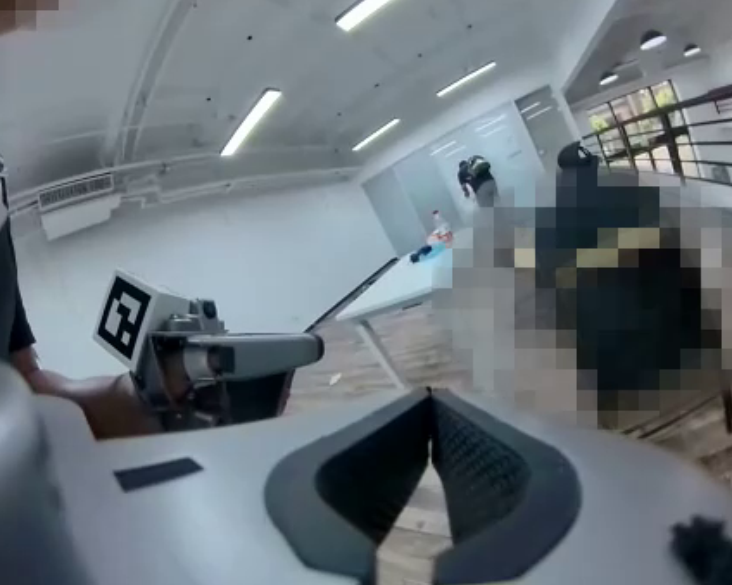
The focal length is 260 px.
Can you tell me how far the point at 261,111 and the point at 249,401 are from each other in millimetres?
3228

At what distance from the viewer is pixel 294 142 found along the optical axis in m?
5.010

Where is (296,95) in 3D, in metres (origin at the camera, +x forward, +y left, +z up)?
(3.601, 1.299, 3.087)

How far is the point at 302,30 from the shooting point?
2.293 meters

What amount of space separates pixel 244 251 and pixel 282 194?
143.7 centimetres

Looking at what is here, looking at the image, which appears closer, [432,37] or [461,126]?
[432,37]

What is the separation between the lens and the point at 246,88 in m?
2.949

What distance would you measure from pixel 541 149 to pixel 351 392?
546.9cm

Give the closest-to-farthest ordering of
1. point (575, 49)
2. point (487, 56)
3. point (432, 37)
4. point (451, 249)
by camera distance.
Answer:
point (451, 249)
point (575, 49)
point (432, 37)
point (487, 56)

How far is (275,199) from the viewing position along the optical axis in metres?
4.898

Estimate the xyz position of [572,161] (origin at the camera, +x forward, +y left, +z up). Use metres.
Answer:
(1.157, -1.258, 0.817)

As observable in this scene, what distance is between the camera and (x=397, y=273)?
1469 millimetres

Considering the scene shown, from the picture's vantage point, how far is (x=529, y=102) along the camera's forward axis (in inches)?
145.09

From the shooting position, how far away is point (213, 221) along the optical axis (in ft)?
13.415

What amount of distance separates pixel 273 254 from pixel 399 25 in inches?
166.95

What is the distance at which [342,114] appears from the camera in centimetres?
476.4

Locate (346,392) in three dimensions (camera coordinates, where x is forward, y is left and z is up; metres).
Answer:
(2.407, 0.202, -0.917)

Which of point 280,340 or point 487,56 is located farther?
point 487,56

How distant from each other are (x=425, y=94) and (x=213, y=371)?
20.667ft

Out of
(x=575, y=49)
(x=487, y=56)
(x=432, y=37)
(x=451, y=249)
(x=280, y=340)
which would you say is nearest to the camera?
(x=280, y=340)

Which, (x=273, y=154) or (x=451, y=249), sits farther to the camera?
(x=273, y=154)

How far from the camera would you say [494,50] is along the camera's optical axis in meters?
3.477

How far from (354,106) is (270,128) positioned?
5.767ft
